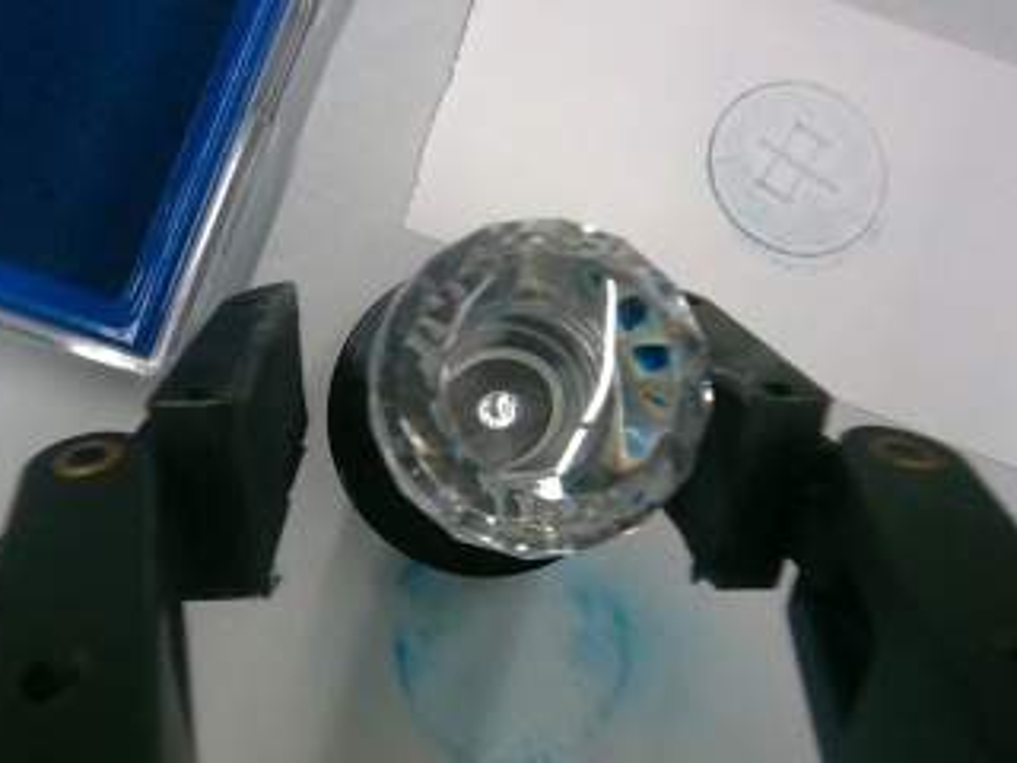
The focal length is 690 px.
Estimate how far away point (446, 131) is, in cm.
14.2
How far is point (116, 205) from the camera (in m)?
0.12
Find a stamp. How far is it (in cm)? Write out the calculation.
Location: (796, 147)
Edges: (797, 84), (797, 259)
Size in the image = 259 - 84 = 175 px
True size ~ 3.9 cm
Depth = focal length * true size / size in the image = 690 * 3.9 / 175 = 15.4 cm
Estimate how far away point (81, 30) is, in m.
0.12
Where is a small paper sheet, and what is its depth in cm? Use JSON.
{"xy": [840, 170], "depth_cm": 14.8}
